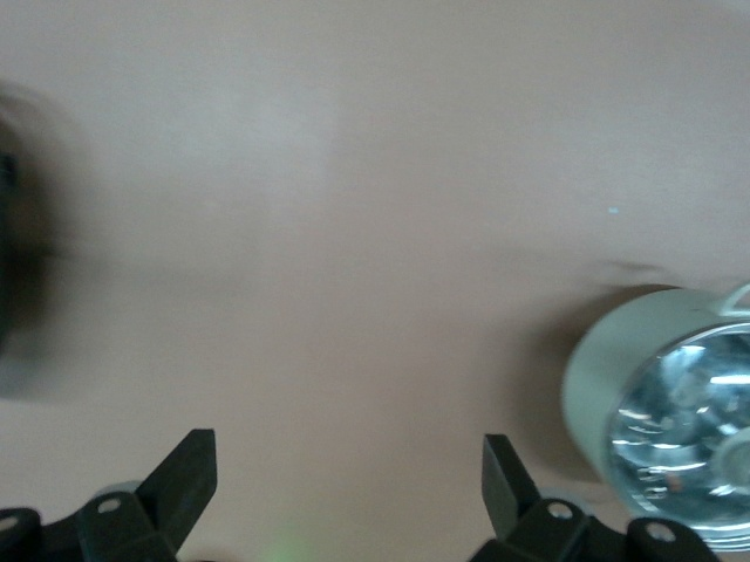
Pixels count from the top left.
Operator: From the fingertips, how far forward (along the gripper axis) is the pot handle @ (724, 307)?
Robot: It's 25.9 centimetres.
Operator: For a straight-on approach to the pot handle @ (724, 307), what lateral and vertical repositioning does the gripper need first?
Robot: Approximately 33.3 centimetres right and 2.0 centimetres up.
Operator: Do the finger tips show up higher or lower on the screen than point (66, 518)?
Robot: In the picture, the finger tips appear higher than point (66, 518).
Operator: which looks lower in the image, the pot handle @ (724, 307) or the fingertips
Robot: In the image, the fingertips appear lower than the pot handle @ (724, 307).
